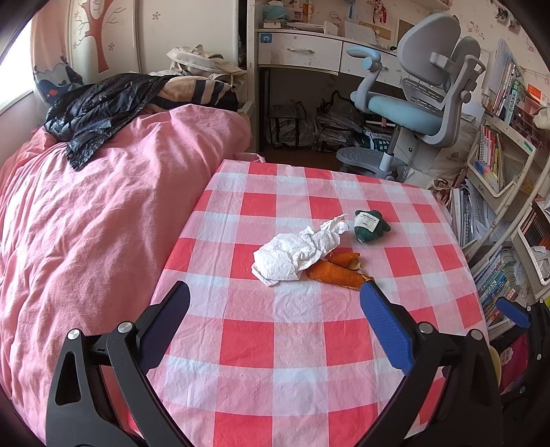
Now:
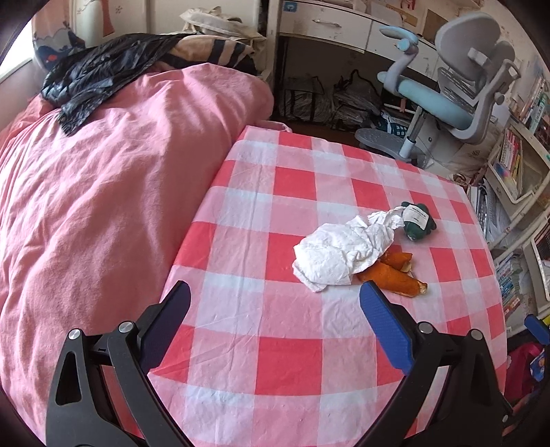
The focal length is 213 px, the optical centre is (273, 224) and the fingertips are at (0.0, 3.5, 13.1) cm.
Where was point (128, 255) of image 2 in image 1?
[131, 262]
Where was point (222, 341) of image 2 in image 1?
[196, 322]
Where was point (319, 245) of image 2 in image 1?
[271, 250]
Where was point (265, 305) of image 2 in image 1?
[229, 296]
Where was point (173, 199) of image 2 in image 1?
[164, 222]
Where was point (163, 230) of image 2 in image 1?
[156, 244]
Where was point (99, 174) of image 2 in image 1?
[107, 203]
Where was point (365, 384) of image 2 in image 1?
[315, 363]
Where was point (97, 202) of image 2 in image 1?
[106, 224]
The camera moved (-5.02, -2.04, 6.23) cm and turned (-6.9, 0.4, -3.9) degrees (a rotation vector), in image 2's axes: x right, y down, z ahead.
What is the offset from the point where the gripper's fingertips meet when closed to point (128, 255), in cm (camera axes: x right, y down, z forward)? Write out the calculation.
In image 1: (131, 262)
Lens distortion: large, but it mostly cancels out here
Without the rotation = (131, 262) rotated by (6.9, -0.4, 3.9) degrees = (129, 226)
Disparity in y = 226 − 255 = -29 px
Pixels from centre = 226 − 224 = 2 px
Depth = (focal length × move down − pixels from centre × move ahead) / disparity = (213 × (-2.04) − 2 × 6.23) / (-29) = (-434.52 − 12.46) / (-29) = -446.98 / (-29) = 15.4 cm
Right of the camera ≈ -12.8 cm
Down from the camera ≈ 2.8 cm
Offset = (right, down, depth) − fingertips = (-12.8, 2.8, 15.4) − (0.0, 3.5, 13.1) = (-12.8, -0.7, 2.3) cm
Is that point where the fingertips would close? no
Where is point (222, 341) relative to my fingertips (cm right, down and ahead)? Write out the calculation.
In image 1: (196, 322)
Lens distortion: large, but it mostly cancels out here
Without the rotation = (196, 322) rotated by (6.9, -0.4, 3.9) degrees = (192, 287)
Disparity in y = 287 − 341 = -54 px
Pixels from centre = 287 − 224 = 63 px
Depth = (focal length × move down − pixels from centre × move ahead) / disparity = (213 × (-2.04) − 63 × 6.23) / (-54) = (-434.52 − 392.49) / (-54) = -827.01 / (-54) = 15.3 cm
Right of the camera ≈ -4.2 cm
Down from the camera ≈ 9.7 cm
Offset = (right, down, depth) − fingertips = (-4.2, 9.7, 15.3) − (0.0, 3.5, 13.1) = (-4.2, 6.2, 2.2) cm
Is that point where the fingertips would close? no
